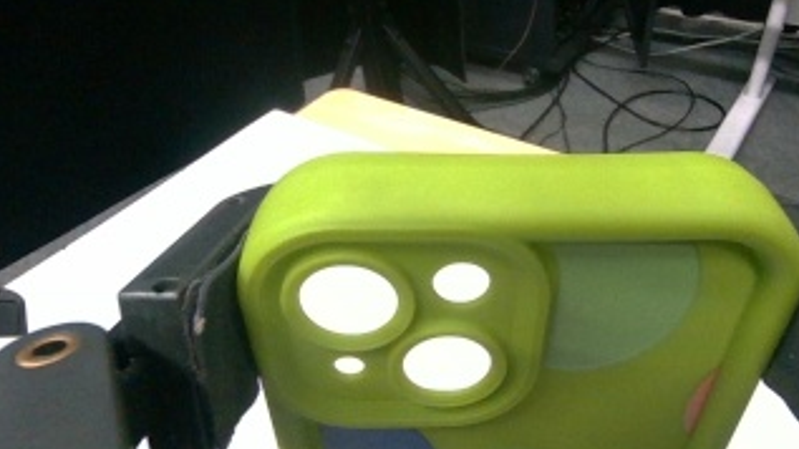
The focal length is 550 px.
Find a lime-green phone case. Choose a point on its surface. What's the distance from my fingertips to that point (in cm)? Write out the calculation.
Where the fingertips would meet: at (491, 217), depth ≈ 11.2 cm
Lime-green phone case: at (517, 309), depth ≈ 7.2 cm
Forward = object depth - fingertip depth = 7.2 - 11.2 = -4.0 cm
Right of the fingertips ≈ 0.0 cm
Down from the fingertips ≈ 1.0 cm
Straight-line distance = √(forward² + right² + down²) = √((-4.0)² + 0.0² + 1.0²) = 4.1 cm
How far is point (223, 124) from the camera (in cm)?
135.8
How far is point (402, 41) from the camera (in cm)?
157.6
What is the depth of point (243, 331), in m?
0.076
